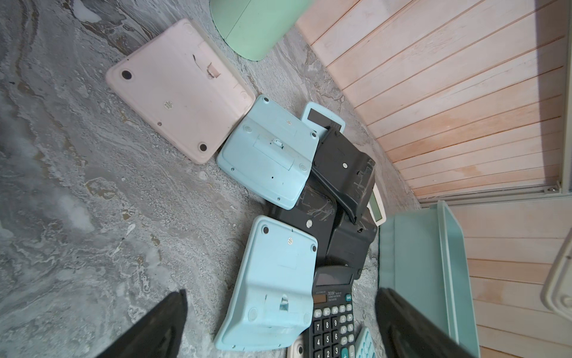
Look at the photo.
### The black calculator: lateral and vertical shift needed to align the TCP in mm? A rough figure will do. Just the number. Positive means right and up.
74, -234

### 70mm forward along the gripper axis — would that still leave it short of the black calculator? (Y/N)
Y

